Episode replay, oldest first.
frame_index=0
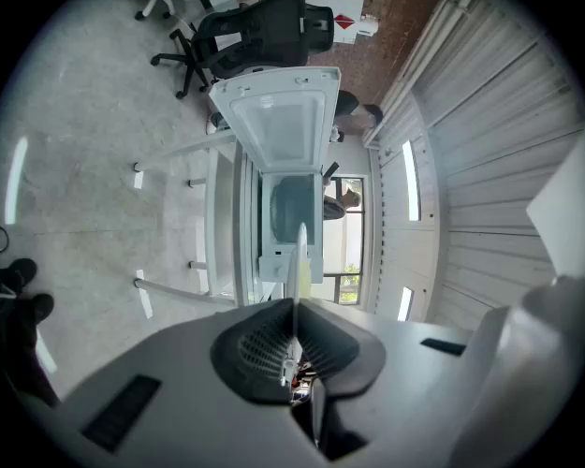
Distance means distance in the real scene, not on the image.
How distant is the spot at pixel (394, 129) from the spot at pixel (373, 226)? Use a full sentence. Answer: The distance from the spot at pixel (373, 226) to the spot at pixel (394, 129) is 1.77 m.
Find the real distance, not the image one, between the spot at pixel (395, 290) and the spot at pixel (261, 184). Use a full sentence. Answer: Measured in 3D, the distance from the spot at pixel (395, 290) to the spot at pixel (261, 184) is 2.70 m.
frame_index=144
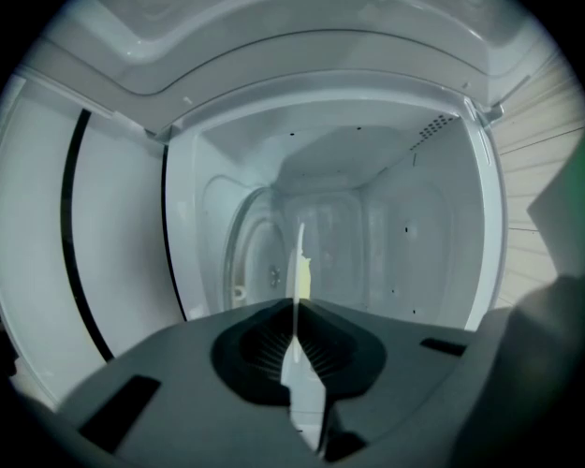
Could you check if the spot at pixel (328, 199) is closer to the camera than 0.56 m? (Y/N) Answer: Y
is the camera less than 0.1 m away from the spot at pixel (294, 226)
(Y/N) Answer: N
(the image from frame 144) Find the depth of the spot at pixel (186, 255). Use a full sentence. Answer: The camera is separated from the spot at pixel (186, 255) by 0.07 m.
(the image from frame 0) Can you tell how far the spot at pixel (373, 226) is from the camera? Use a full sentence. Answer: The z-distance from the camera to the spot at pixel (373, 226) is 2.52 m.
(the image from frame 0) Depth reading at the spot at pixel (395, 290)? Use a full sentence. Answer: Looking through the camera, the spot at pixel (395, 290) is about 2.03 m away.
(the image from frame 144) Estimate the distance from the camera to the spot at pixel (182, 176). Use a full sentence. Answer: Looking through the camera, the spot at pixel (182, 176) is about 0.07 m away.
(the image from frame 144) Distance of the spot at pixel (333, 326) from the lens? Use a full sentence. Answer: The camera depth at the spot at pixel (333, 326) is 0.06 m.
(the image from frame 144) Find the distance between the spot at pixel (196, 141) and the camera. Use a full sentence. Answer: The distance from the camera to the spot at pixel (196, 141) is 0.07 m.
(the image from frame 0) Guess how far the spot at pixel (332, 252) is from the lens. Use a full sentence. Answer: From the lens, the spot at pixel (332, 252) is about 2.92 m away.
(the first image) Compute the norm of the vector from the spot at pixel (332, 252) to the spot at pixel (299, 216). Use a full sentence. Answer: From the spot at pixel (332, 252) to the spot at pixel (299, 216) it is 2.62 m.
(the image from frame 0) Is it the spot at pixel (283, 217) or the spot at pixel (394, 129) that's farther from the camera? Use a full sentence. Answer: As for the spot at pixel (283, 217) and the spot at pixel (394, 129), the farther away is the spot at pixel (394, 129).
